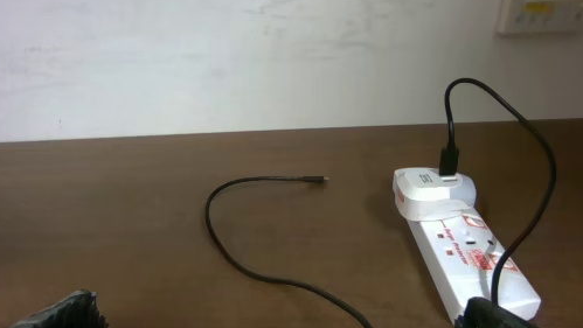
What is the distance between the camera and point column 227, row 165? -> Roughly 52.6 centimetres from the viewpoint.
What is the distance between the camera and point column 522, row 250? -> Roughly 36.0 centimetres from the viewpoint.
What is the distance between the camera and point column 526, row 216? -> Roughly 40.7 centimetres from the viewpoint.
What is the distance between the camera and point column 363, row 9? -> Roughly 54.2 centimetres from the viewpoint.
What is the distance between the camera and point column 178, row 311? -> Roughly 30.4 centimetres from the viewpoint.
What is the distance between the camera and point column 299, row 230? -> Roughly 39.4 centimetres from the viewpoint.
